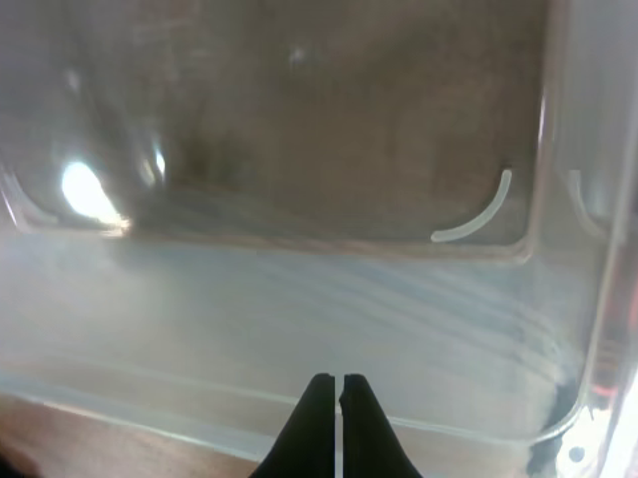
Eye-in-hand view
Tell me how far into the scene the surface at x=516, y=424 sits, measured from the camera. 18.9 centimeters
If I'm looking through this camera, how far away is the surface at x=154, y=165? 21.5 centimeters
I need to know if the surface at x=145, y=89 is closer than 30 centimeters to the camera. yes
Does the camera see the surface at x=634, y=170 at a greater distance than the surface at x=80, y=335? no
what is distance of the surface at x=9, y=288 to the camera 30.8 centimeters
